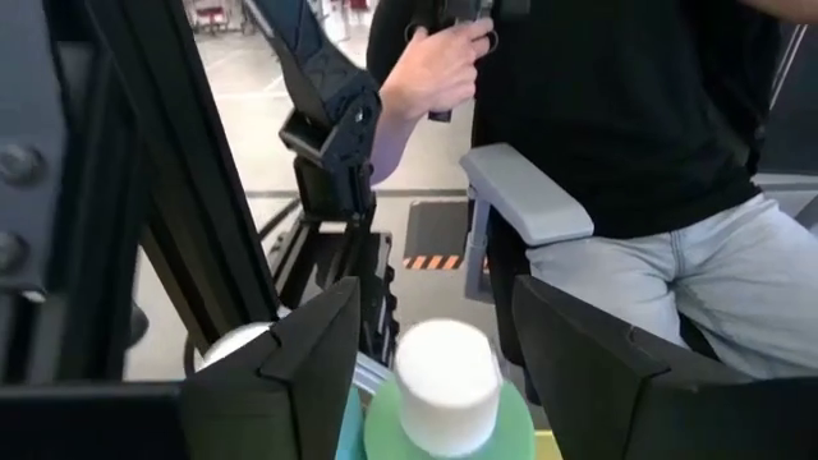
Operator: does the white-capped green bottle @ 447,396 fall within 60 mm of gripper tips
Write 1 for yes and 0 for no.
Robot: 1
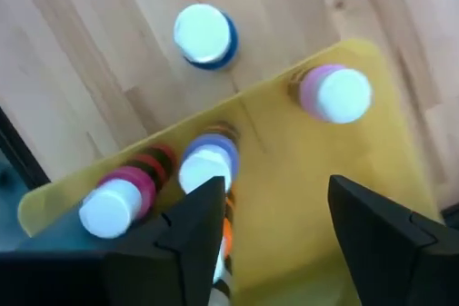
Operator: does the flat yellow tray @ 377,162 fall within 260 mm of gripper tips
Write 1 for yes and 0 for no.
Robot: 1
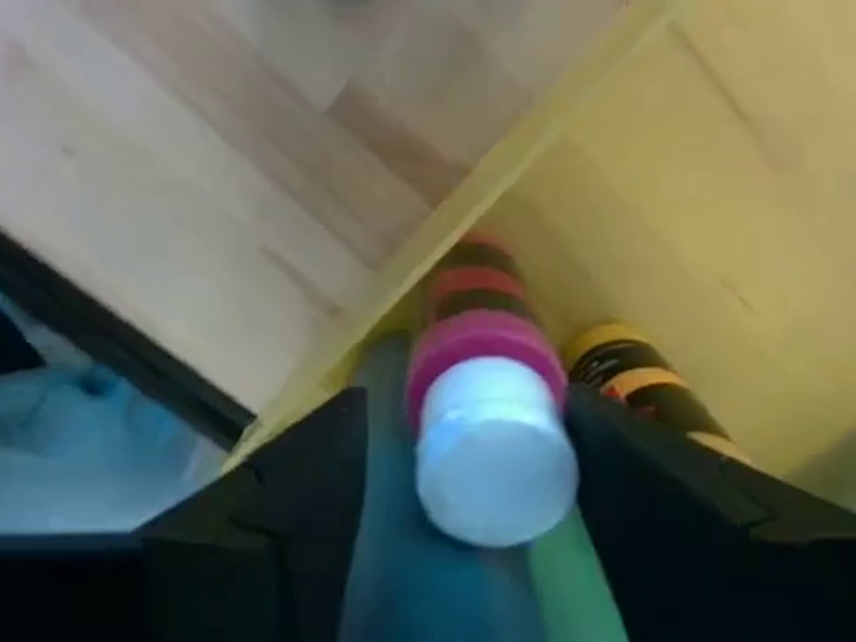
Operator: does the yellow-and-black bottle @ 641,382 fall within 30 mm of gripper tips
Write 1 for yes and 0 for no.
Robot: 0
